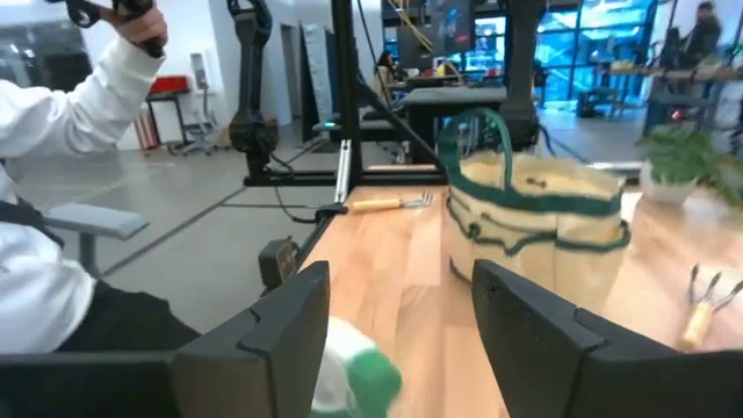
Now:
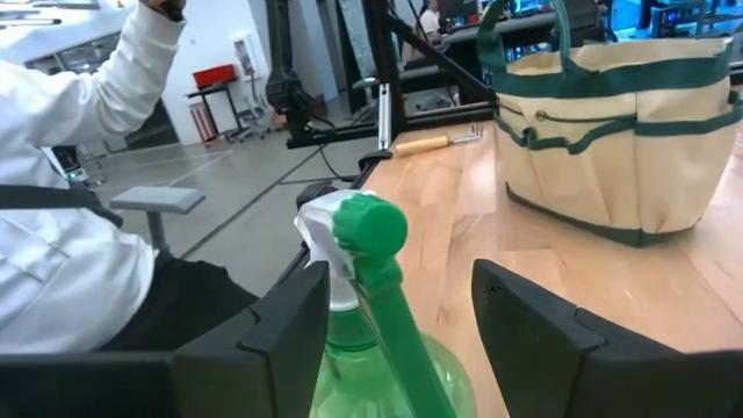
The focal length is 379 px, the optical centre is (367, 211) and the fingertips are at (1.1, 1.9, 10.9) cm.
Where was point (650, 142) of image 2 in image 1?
[565, 254]
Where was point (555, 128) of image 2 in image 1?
[495, 229]
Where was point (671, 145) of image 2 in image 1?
[579, 259]
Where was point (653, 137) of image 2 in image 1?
[567, 251]
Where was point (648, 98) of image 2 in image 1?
[565, 220]
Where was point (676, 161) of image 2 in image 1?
[582, 272]
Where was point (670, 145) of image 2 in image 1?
[579, 258]
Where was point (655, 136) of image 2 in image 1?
[569, 250]
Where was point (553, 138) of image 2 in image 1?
[493, 238]
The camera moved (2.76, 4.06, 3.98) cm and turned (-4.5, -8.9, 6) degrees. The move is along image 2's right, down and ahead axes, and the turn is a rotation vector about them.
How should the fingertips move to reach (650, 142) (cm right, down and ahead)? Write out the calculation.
In image 1: (565, 254)
Lens distortion: small
Corrected for the turn = (565, 254) rotated by (4.5, 8.9, -6) degrees = (648, 201)
Disparity in y = 201 − 142 = 59 px
Pixels from centre = 201 − 211 = -10 px
Depth = (focal length × move down − pixels from centre × move ahead) / disparity = (379 × 4.06 − (-10) × 3.98) / 59 = (1538.74 − (-39.8)) / 59 = 1578.54 / 59 = 26.8 cm
Right of the camera ≈ 20.3 cm
Down from the camera ≈ -5.0 cm
From the fingertips = (right, down, depth) − fingertips = (20.3, -5.0, 26.8) − (1.1, 1.9, 10.9) = (19.2, -6.9, 15.9) cm
Between the fingers? no
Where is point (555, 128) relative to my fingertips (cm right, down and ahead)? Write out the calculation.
In image 1: (495, 229)
Lens distortion: small
Corrected for the turn = (495, 229) rotated by (4.5, 8.9, -6) degrees = (565, 182)
Disparity in y = 182 − 128 = 54 px
Pixels from centre = 182 − 211 = -29 px
Depth = (focal length × move down − pixels from centre × move ahead) / disparity = (379 × 4.06 − (-29) × 3.98) / 54 = (1538.74 − (-115.42)) / 54 = 1654.16 / 54 = 30.6 cm
Right of the camera = (x − centre x) × depth / focal length = (555 − 367) × 30.6 / 379 = 15.2 cm
Down from the camera = (y − centre y) × depth / focal length = (128 − 211) × 30.6 / 379 = -6.7 cm
From the fingertips = (right, down, depth) − fingertips = (15.2, -6.7, 30.6) − (1.1, 1.9, 10.9) = (14.1, -8.6, 19.7) cm
Between the fingers? no
